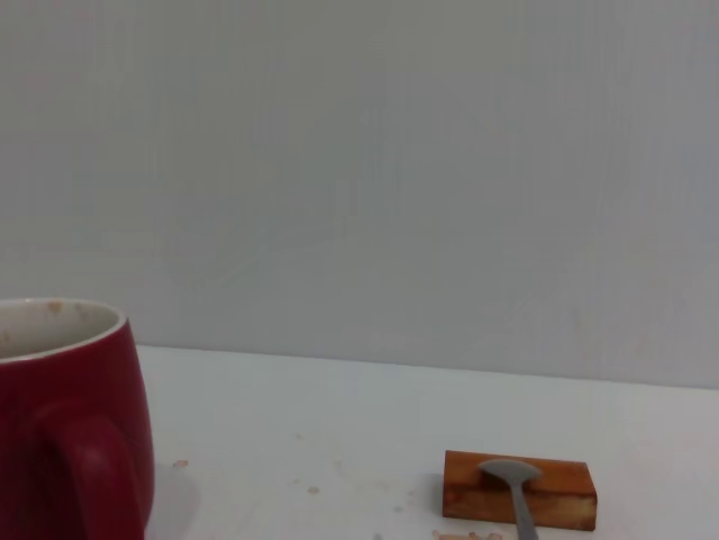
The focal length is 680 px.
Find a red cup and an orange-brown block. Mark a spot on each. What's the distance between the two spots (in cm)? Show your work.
Red cup: at (75, 439), depth ~ 19.3 cm
Orange-brown block: at (563, 495), depth ~ 27.1 cm
Difference in the image plane ~ 16.5 cm
Depth difference = 27.1 - 19.3 = 7.8 cm
Total distance = sqrt(difference in the image plane**2 + depth difference**2) = sqrt(16.5**2 + 7.8**2) = 18.3 cm
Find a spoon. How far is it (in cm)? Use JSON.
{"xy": [515, 473], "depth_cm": 28.0}
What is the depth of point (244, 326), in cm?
47.1
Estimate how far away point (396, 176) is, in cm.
42.5
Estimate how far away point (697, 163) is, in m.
0.396
